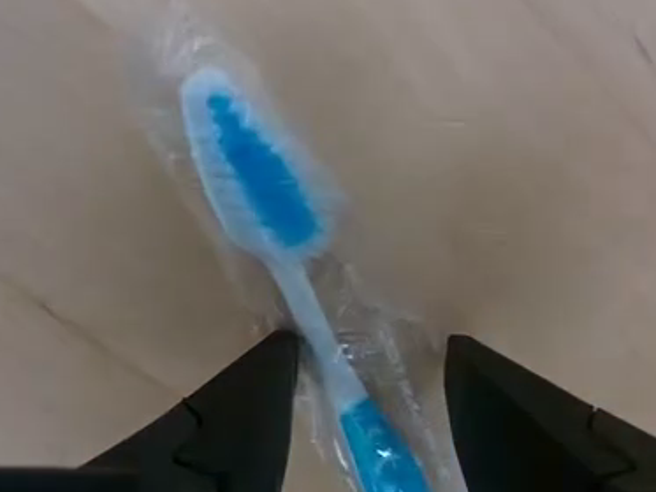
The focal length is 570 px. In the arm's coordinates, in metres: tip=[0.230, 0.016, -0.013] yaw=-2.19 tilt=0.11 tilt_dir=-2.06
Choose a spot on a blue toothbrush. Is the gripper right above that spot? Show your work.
Blue toothbrush: at (268, 206)
Going straight down, the gripper lands at: (367, 357)
Offset right in the picture ≈ -0.018 m
Offset up in the picture ≈ 0.030 m
Picture right, in the arm's axes = (cos(yaw), sin(yaw)) = (cos(-2.19), sin(-2.19)) = (-0.580, -0.814)
Picture up, in the arm's axes = (-sin(yaw), cos(yaw)) = (0.814, -0.580)
Move = offset right * picture right + offset up * picture up = -0.018 * (-0.580, -0.814) + 0.030 * (0.814, -0.580) = (0.035, -0.003) m
Goal = tip + move = (0.230, 0.016) + (0.035, -0.003) = (0.265, 0.013) m
Length of the move = sqrt(0.035^2 + (-0.003)^2) = 0.035 m
Lined up (within 0.02 m)? 0.035 >= 0.02, so no
